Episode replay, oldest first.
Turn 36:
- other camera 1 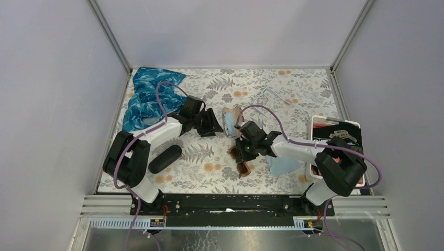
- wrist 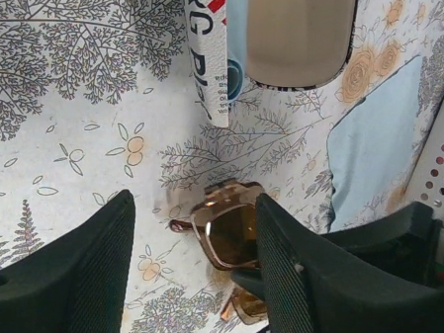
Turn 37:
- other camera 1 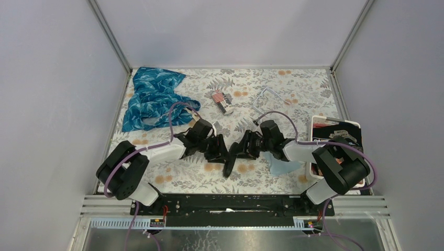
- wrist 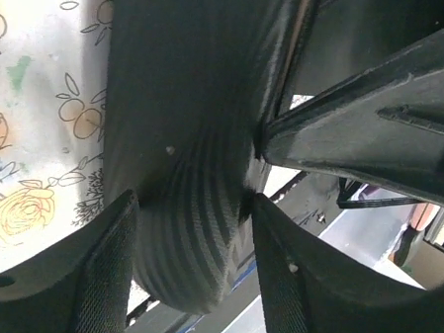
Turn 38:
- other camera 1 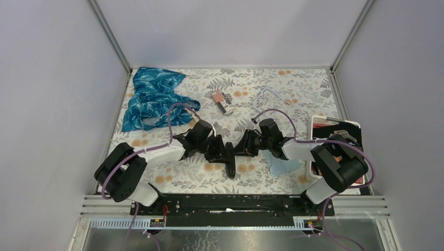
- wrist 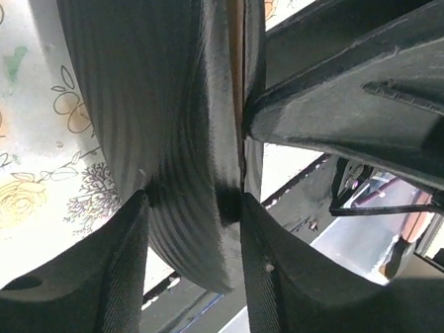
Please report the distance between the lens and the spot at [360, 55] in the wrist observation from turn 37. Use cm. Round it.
16 centimeters
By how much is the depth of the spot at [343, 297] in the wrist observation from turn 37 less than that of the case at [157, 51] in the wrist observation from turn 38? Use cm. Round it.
5 centimeters
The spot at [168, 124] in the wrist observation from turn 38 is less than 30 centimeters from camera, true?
Yes
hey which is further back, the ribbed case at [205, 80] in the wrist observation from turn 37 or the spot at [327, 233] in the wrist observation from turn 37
The spot at [327, 233] in the wrist observation from turn 37
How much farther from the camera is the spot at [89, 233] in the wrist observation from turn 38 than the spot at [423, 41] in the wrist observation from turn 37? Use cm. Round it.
8 centimeters
